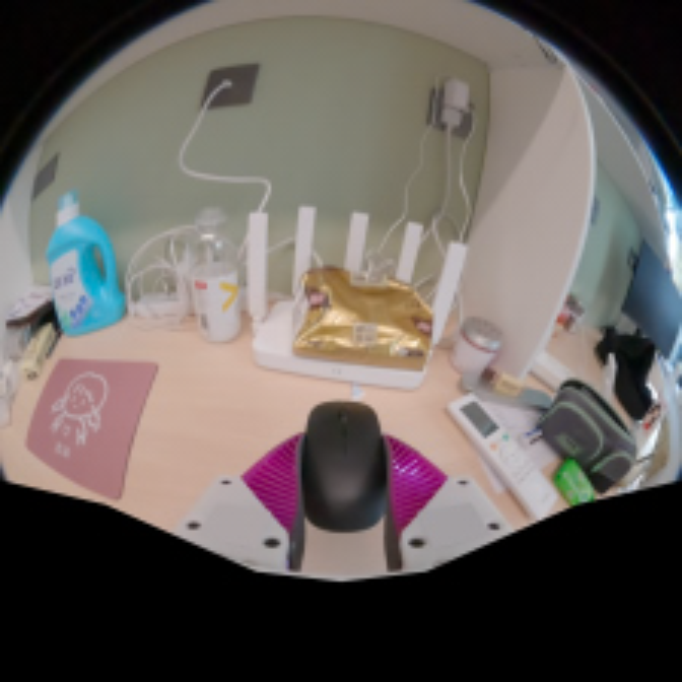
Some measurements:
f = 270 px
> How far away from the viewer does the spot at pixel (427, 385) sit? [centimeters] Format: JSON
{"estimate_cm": 34.7}
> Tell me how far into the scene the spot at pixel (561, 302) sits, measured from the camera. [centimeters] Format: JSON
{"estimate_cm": 25.7}
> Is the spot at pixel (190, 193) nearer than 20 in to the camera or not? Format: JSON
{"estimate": true}
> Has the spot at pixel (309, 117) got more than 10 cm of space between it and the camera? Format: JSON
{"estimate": true}
